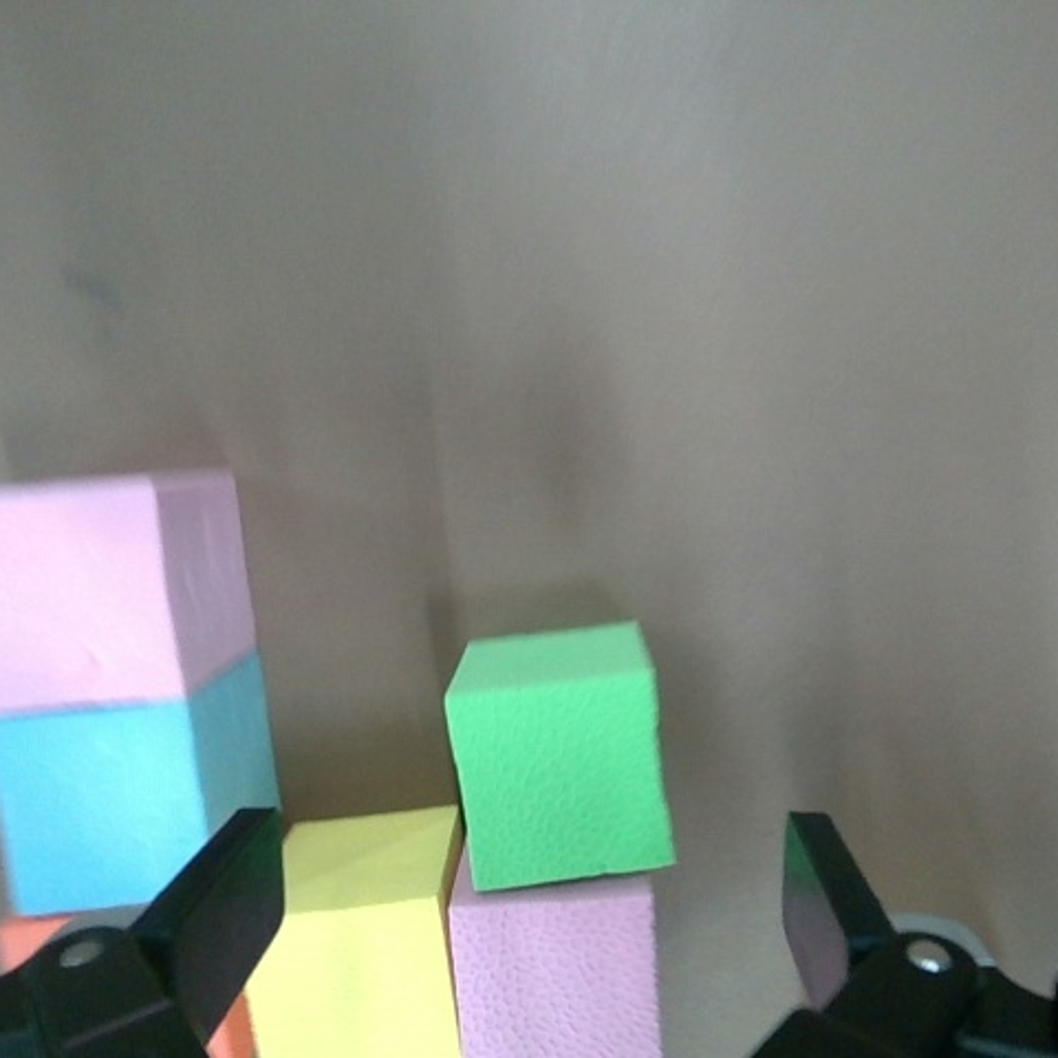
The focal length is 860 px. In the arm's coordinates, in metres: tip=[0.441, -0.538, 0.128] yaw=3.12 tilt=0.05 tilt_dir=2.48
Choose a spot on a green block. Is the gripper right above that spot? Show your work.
Green block: pixel (552, 710)
Spot straight below the gripper: (539, 728)
Offset right in the image ≈ 0.003 m
Offset up in the image ≈ 0.005 m
Image right, in the arm's axes = (cos(yaw), sin(yaw)) = (cos(3.12), sin(3.12)) = (-1.000, 0.022)
Image up, in the arm's axes = (-sin(yaw), cos(yaw)) = (-0.022, -1.000)
Move = offset right · image right + offset up · image up = 0.003 · (-1.000, 0.022) + 0.005 · (-0.022, -1.000) = (-0.003, -0.005) m
Target = tip + move = (0.441, -0.538) + (-0.003, -0.005) = (0.438, -0.543) m
Distance to move = √((-0.003)² + (-0.005)²) = 0.006 m
Lined up (within 0.02 m)? 0.006 < 0.02, so yes
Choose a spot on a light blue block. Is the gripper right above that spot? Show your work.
Light blue block: pixel (106, 792)
Spot straight below the gripper: (539, 728)
Offset right in the image ≈ -0.121 m
Offset up in the image ≈ -0.015 m
Image right, in the arm's axes = (cos(yaw), sin(yaw)) = (cos(3.12), sin(3.12)) = (-1.000, 0.022)
Image up, in the arm's axes = (-sin(yaw), cos(yaw)) = (-0.022, -1.000)
Move = offset right · image right + offset up · image up = -0.121 · (-1.000, 0.022) + (-0.015) · (-0.022, -1.000) = (0.121, 0.012) m
Target = tip + move = (0.441, -0.538) + (0.121, 0.012) = (0.562, -0.526) m
Distance to move = √(0.121² + 0.012²) = 0.122 m
Lined up (within 0.02 m)? 0.122 ≥ 0.02, so no
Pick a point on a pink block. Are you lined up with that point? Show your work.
Pink block: pixel (102, 589)
Spot straight below the gripper: (539, 728)
Offset right in the image ≈ -0.118 m
Offset up in the image ≈ 0.042 m
Image right, in the arm's axes = (cos(yaw), sin(yaw)) = (cos(3.12), sin(3.12)) = (-1.000, 0.022)
Image up, in the arm's axes = (-sin(yaw), cos(yaw)) = (-0.022, -1.000)
Move = offset right · image right + offset up · image up = -0.118 · (-1.000, 0.022) + 0.042 · (-0.022, -1.000) = (0.117, -0.045) m
Target = tip + move = (0.441, -0.538) + (0.117, -0.045) = (0.558, -0.583) m
Distance to move = √(0.117² + (-0.045)²) = 0.125 m
Lined up (within 0.02 m)? 0.125 ≥ 0.02, so no
